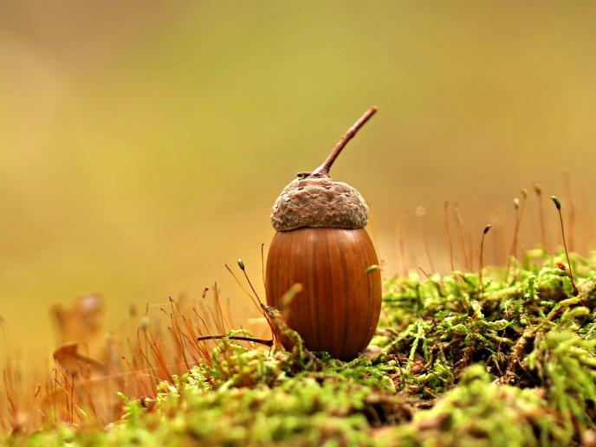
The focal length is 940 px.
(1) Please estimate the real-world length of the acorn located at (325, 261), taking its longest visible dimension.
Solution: Around 3 cm.
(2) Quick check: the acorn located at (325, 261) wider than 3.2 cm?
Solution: No.
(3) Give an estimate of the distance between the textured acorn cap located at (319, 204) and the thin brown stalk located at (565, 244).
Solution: Around 4 cm.
